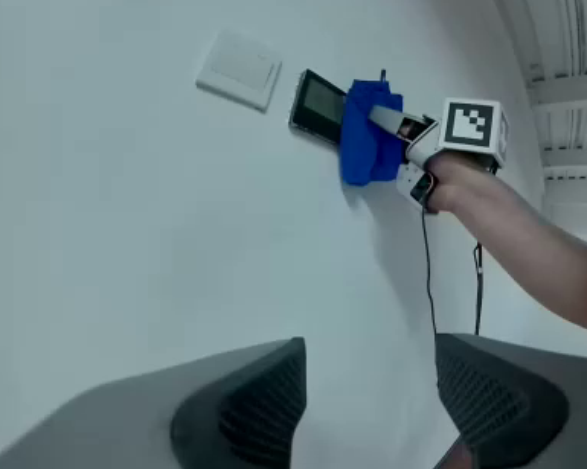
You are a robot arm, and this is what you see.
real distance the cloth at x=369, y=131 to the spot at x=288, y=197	15.2 centimeters
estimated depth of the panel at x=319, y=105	30.0 centimeters
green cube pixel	not in this picture
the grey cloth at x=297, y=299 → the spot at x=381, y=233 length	no grey cloth visible
